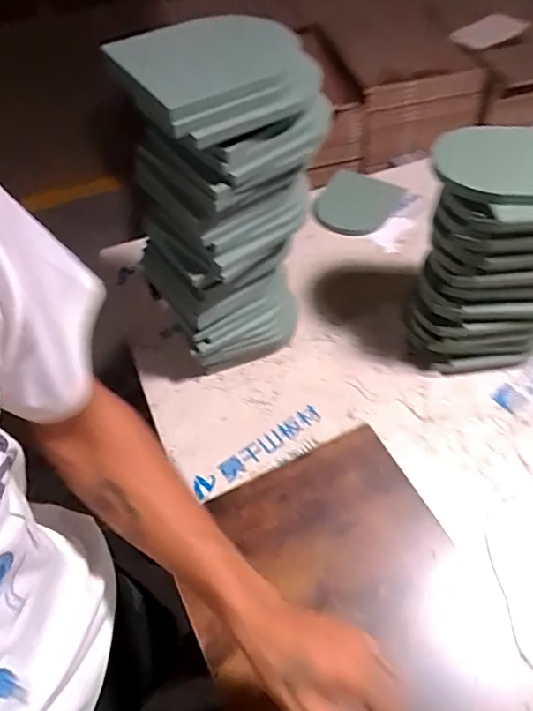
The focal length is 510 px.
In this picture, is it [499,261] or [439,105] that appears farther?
[439,105]

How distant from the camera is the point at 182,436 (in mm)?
716

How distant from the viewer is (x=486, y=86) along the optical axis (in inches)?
47.57

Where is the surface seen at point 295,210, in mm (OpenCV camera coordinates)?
(32, -164, 577)

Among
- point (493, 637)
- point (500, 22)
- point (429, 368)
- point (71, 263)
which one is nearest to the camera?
point (71, 263)

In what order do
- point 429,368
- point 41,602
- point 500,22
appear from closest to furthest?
point 41,602 → point 429,368 → point 500,22

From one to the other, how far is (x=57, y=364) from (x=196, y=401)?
393 millimetres

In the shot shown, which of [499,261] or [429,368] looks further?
[429,368]

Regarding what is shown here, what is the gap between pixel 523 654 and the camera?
1.827 ft

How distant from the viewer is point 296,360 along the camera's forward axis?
2.591 ft

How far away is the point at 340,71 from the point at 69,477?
1157 millimetres

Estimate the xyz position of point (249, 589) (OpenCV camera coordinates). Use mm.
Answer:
(-14, 190, 413)

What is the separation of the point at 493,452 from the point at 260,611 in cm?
43.8

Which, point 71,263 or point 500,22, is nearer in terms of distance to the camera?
point 71,263

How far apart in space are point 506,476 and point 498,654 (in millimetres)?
215

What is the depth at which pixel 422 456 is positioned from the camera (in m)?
0.697

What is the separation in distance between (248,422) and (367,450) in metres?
0.172

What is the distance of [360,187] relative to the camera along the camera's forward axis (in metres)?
1.067

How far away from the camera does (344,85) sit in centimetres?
121.4

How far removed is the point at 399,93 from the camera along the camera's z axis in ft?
4.052

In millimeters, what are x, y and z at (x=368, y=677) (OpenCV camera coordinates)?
(76, 242, 382)

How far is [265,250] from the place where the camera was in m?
0.599

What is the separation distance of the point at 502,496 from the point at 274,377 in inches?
13.74
